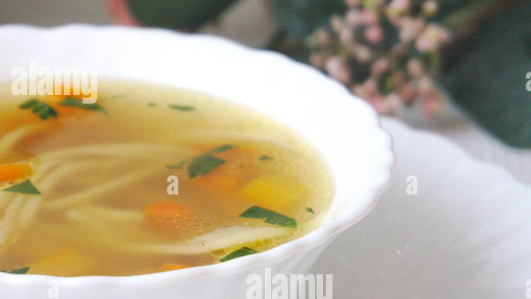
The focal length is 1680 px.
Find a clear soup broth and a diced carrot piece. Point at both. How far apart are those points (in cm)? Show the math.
Clear soup broth: pixel (77, 180), depth: about 35.6 cm
Diced carrot piece: pixel (64, 263), depth: about 32.3 cm
Difference in the image plane: about 1.5 cm
Depth difference = 35.6 - 32.3 = 3.3 cm
Total distance = sqrt(difference in the image plane^2 + depth difference^2) = sqrt(1.5^2 + 3.3^2) = 3.6 cm
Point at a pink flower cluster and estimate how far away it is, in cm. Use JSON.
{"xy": [383, 48], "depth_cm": 43.6}
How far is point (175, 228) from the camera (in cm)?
33.7
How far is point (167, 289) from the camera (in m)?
0.29
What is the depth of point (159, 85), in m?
0.39
